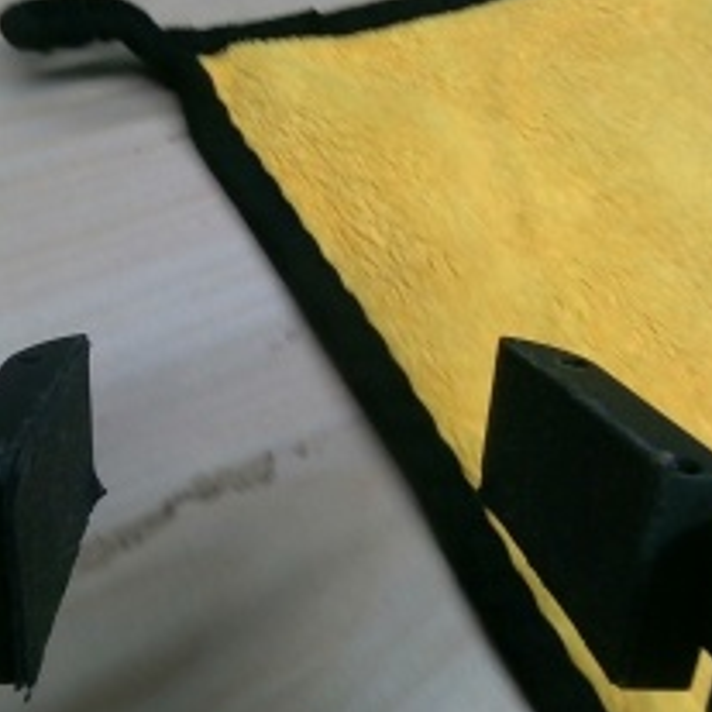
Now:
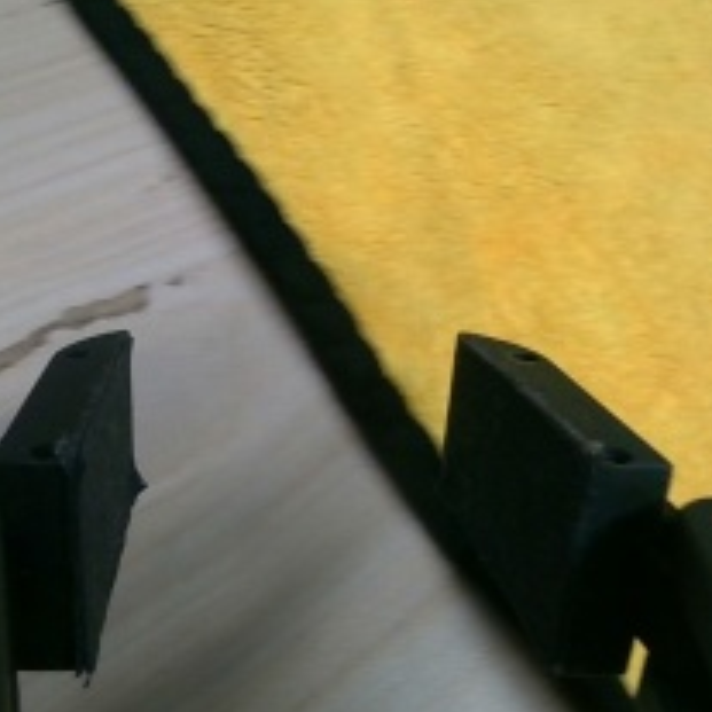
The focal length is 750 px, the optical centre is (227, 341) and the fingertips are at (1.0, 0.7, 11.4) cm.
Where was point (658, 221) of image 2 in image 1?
out of view
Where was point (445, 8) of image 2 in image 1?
[564, 150]
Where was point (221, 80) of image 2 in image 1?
[346, 234]
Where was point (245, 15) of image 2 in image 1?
[370, 163]
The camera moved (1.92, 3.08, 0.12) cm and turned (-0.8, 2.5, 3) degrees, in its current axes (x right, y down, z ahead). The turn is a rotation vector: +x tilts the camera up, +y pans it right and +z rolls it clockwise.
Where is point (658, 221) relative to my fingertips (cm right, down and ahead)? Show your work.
Match in image 1: out of view, so can't triangulate
Depth ≈ 16.9 cm
Right of the camera = (x - centre x) · depth / focal length = (658 - 227) · 16.9 / 750 = 9.7 cm
Down from the camera = (y - centre y) · depth / focal length = (221 - 341) · 16.9 / 750 = -2.7 cm
Offset = (right, down, depth) - fingertips = (9.7, -2.7, 16.9) - (1.0, 0.7, 11.4) = (8.7, -3.4, 5.5) cm
Between the fingers? no
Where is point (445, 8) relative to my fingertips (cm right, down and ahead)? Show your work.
Match in image 1: (564, 150)
Lens distortion: small
With the camera's turn undone = (564, 150) rotated by (0.8, -2.5, -3) degrees = (516, 126)
Parallax in y = 126 - 8 = 118 px
Pixels from centre = 126 - 341 = -215 px
Depth = (focal length · move down - pixels from centre · move ahead) / parallax = (750 · 3.08 - (-215) · 0.12) / 118 = (2310 - (-25.8)) / 118 = 2335.8 / 118 = 19.8 cm
Right of the camera = (x - centre x) · depth / focal length = (445 - 227) · 19.8 / 750 = 5.8 cm
Down from the camera = (y - centre y) · depth / focal length = (8 - 341) · 19.8 / 750 = -8.8 cm
Offset = (right, down, depth) - fingertips = (5.8, -8.8, 19.8) - (1.0, 0.7, 11.4) = (4.8, -9.5, 8.4) cm
Between the fingers? no
